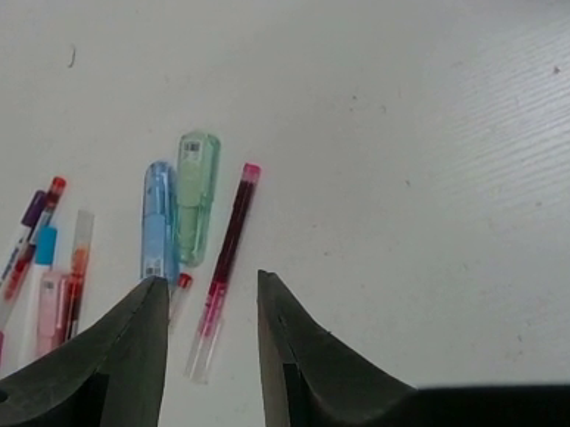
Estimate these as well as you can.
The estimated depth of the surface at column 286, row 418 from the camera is 79 millimeters.
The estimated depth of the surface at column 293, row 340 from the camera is 98 millimeters.
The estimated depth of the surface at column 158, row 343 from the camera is 128 millimeters.
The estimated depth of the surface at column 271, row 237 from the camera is 353 millimeters.
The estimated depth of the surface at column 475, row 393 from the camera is 35 millimeters.
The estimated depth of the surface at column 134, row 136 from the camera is 415 millimeters.
